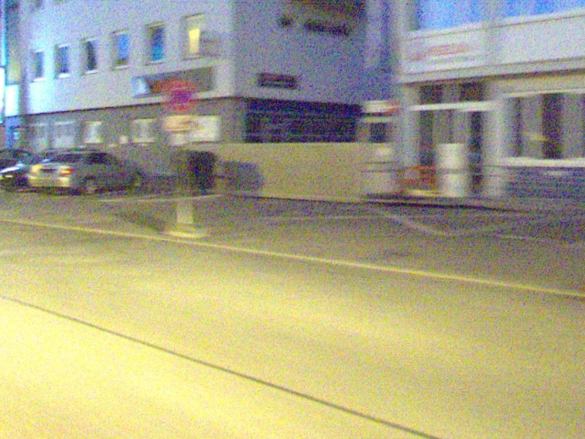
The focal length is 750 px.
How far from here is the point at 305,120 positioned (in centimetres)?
3441

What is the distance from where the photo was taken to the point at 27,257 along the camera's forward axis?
39.0ft

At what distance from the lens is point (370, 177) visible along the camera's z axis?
821 inches

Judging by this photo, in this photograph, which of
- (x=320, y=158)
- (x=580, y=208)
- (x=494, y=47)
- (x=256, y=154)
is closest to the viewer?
(x=580, y=208)

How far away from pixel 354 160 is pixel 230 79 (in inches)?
253

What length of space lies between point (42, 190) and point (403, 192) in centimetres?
1315

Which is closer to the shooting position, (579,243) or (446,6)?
(579,243)

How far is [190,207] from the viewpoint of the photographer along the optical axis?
20055 mm

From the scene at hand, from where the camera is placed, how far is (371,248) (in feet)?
38.9

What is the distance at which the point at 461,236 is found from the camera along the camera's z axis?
1252 centimetres

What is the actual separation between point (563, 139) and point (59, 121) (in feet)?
81.1

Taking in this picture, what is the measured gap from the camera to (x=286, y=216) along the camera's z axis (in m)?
16.9

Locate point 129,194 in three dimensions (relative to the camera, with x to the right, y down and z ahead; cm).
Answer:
(-520, -84, 2593)

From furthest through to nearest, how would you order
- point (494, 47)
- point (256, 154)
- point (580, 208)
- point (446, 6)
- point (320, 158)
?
1. point (256, 154)
2. point (320, 158)
3. point (446, 6)
4. point (494, 47)
5. point (580, 208)

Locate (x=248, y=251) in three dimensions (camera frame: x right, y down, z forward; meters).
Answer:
(-0.66, 0.48, 12.22)

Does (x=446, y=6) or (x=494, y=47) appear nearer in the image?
(x=494, y=47)

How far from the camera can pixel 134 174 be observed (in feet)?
95.6

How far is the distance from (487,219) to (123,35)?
25219mm

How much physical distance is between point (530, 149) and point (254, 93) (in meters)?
11.8

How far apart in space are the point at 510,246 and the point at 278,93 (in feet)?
54.7

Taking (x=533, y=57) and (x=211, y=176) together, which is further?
(x=211, y=176)

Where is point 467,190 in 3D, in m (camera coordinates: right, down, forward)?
(3.93, -0.60, 16.56)

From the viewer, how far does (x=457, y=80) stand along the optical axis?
18.4 m
